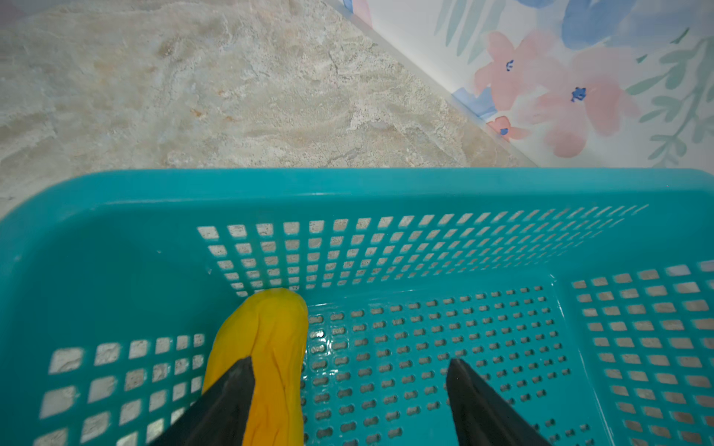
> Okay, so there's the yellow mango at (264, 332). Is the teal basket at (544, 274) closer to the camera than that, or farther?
farther
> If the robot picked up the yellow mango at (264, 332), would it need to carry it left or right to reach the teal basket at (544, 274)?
right
